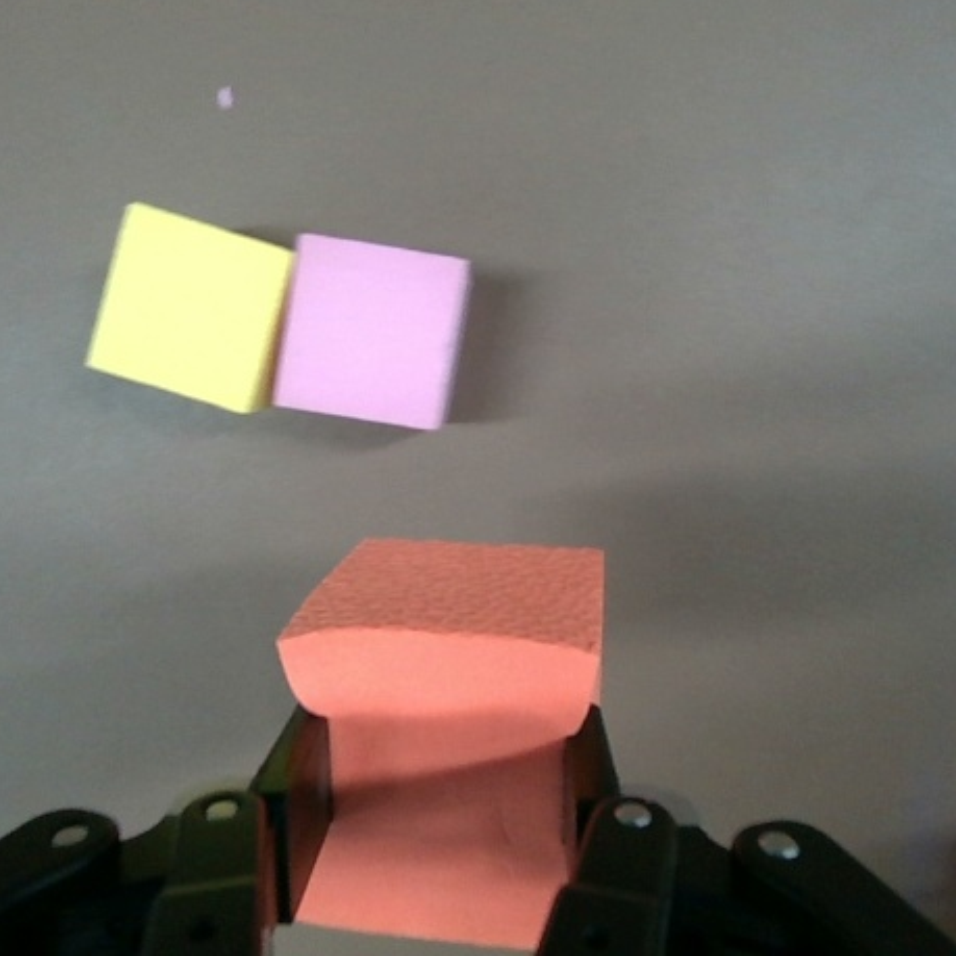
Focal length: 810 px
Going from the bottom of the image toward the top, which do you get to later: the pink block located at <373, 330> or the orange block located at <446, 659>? the pink block
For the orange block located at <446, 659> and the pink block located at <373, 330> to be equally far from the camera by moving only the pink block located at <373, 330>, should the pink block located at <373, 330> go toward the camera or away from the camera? toward the camera
